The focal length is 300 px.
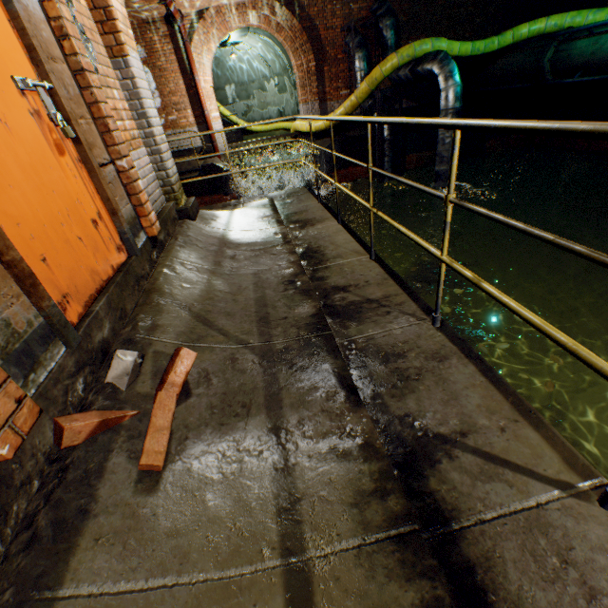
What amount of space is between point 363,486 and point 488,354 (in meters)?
9.16

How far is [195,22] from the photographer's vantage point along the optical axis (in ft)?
32.8

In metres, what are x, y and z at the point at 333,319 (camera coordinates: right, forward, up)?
(0.25, 2.50, -0.13)

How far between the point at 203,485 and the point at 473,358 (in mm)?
1697

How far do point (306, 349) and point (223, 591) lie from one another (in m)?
1.27

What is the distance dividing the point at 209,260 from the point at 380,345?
2.01 metres

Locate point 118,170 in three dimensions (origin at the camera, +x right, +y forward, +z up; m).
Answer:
(-1.55, 2.53, 1.11)

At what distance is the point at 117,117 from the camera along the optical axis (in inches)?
118

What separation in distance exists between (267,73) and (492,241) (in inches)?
605

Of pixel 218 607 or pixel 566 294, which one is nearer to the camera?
pixel 218 607

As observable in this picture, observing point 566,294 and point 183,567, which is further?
point 566,294

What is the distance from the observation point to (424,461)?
1.46 metres

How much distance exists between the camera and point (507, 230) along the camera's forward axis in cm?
1345

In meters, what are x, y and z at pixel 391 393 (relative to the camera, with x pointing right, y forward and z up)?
(0.52, 1.81, -0.54)

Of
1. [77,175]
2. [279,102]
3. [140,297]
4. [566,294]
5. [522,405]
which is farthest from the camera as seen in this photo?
[279,102]

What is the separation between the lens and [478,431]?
1.54 metres

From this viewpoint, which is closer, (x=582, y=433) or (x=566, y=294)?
(x=582, y=433)

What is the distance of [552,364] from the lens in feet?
26.5

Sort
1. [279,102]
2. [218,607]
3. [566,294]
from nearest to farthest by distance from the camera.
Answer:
[218,607], [566,294], [279,102]

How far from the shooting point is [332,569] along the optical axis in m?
1.08

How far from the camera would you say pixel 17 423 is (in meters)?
1.05

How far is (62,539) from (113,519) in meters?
0.15

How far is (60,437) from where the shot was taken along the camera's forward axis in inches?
49.0
